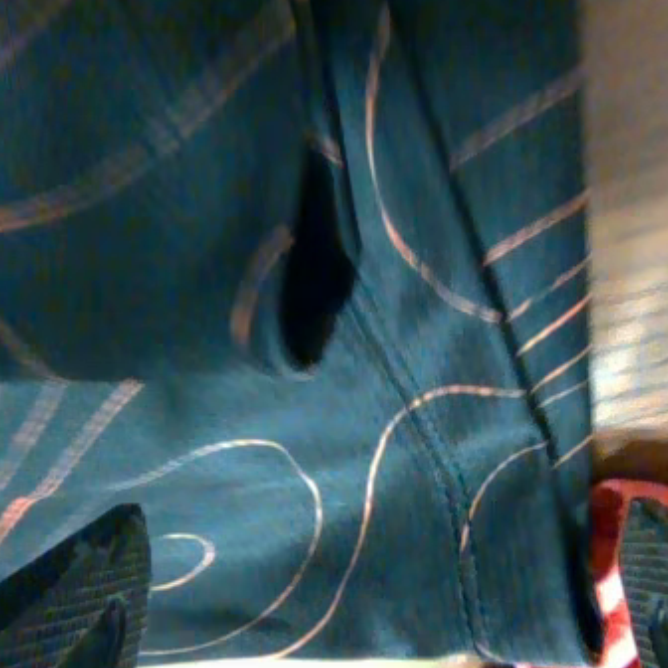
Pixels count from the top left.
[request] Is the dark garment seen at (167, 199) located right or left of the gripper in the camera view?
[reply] left
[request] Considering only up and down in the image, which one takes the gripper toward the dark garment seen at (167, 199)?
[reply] up
